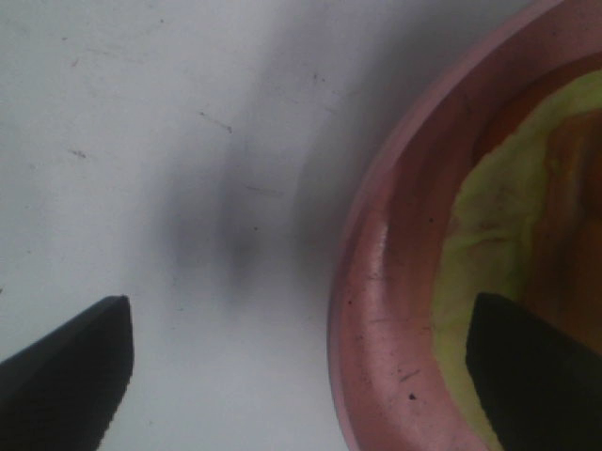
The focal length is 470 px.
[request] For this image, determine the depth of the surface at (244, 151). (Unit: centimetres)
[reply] 15 centimetres
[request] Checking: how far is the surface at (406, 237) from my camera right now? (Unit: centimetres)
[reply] 15 centimetres
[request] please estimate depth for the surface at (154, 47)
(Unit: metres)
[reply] 0.14 metres
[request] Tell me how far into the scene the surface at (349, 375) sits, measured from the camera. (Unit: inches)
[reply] 6 inches
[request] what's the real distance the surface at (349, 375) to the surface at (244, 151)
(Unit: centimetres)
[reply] 8 centimetres
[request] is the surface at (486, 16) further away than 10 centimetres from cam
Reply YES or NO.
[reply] YES
